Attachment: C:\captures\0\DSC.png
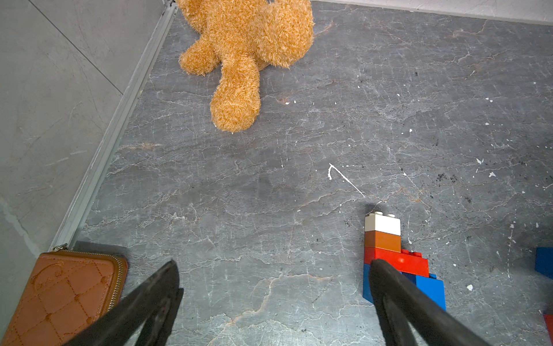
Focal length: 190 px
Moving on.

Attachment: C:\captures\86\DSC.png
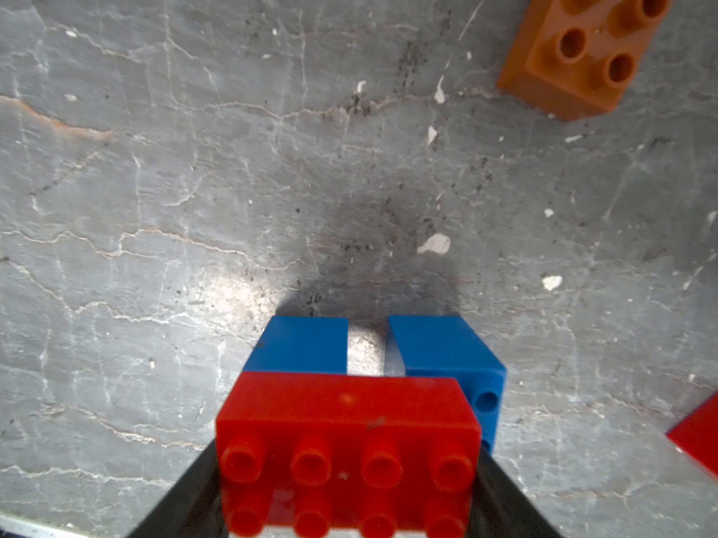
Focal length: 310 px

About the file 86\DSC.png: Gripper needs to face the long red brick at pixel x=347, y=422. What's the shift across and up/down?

0.1 centimetres to the left, 3.0 centimetres up.

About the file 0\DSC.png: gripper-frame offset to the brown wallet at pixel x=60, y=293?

24.5 centimetres to the left, 13.3 centimetres down, 7.2 centimetres forward.

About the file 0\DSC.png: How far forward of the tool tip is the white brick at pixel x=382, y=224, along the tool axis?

12.6 centimetres.

